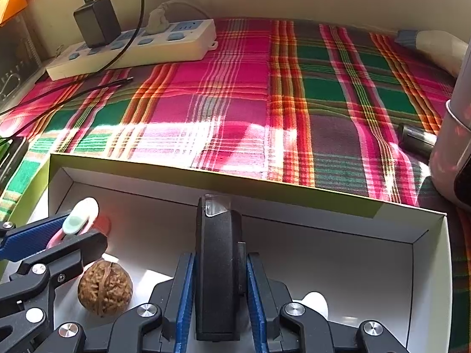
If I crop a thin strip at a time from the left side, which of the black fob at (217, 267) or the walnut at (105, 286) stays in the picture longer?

the black fob

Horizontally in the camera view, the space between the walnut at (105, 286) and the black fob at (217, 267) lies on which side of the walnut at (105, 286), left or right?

right

